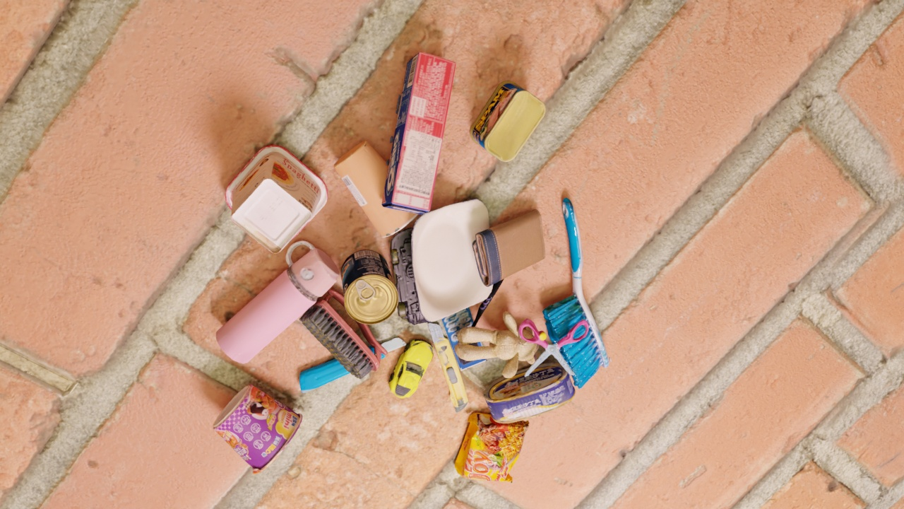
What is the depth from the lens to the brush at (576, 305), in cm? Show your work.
Opposite edges: (562, 200), (599, 367)
Physical size parallel to the image plane: about 27.6 cm
Apparent size = sqrt((599 - 562)^2 + (367 - 200)^2) = 171 px
Focal length: about 650 px
Depth = focal length * physical size / apparent size = 650 * 27.6 / 171 = 104.9 cm
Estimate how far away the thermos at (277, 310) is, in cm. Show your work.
Opposite edges: (225, 354), (326, 253)
Physical size parallel to the image plane: about 21.1 cm
Apparent size = sqrt((326 - 225)^2 + (354 - 253)^2) = 143 px
Depth = focal length * physical size / apparent size = 650 * 21.1 / 143 = 95.9 cm
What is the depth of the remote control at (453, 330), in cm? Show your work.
Opposite edges: (454, 313), (474, 365)
Physical size parallel to the image plane: about 9.0 cm
Apparent size = sqrt((474 - 454)^2 + (365 - 313)^2) = 56 px
Depth = focal length * physical size / apparent size = 650 * 9.0 / 56 = 104.5 cm
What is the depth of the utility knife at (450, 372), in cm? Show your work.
Opposite edges: (435, 323), (463, 409)
Physical size parallel to the image plane: about 15.0 cm
Apparent size = sqrt((463 - 435)^2 + (409 - 323)^2) = 90 px
Depth = focal length * physical size / apparent size = 650 * 15.0 / 90 = 108.3 cm
